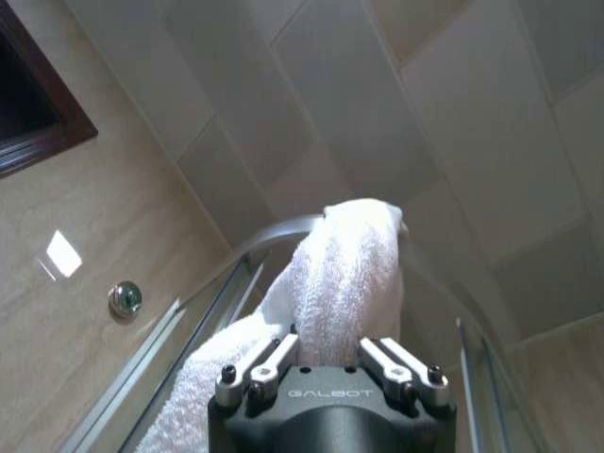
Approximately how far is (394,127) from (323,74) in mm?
263

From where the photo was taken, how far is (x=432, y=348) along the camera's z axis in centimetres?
126.9

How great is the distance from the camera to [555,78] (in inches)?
33.07

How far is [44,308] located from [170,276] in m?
0.37

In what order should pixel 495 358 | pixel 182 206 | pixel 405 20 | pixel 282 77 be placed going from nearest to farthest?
1. pixel 495 358
2. pixel 405 20
3. pixel 282 77
4. pixel 182 206

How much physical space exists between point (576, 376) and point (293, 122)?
1.10 metres

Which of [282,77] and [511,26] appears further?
[282,77]

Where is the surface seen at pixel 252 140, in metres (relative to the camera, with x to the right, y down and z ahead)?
(-0.199, -0.255, 1.147)

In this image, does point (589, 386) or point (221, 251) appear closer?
point (589, 386)

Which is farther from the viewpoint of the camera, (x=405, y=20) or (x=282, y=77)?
(x=282, y=77)

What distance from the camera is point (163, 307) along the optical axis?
1.05 metres

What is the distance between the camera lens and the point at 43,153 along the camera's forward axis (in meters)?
0.93

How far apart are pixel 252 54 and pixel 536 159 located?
36.26 inches

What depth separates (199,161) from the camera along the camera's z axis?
1.25 meters

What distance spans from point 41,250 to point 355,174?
95.4cm

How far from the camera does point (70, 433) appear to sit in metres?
0.75

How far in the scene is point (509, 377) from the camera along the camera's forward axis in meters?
0.77

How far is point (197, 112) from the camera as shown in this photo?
1.17m

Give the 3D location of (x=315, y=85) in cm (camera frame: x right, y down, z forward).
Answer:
(3.1, -36.1, 101.4)

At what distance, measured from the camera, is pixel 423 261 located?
0.74 metres

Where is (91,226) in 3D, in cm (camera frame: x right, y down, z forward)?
(-67.4, -1.4, 96.1)

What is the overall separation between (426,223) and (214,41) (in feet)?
2.85

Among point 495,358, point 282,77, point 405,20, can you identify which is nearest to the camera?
point 495,358
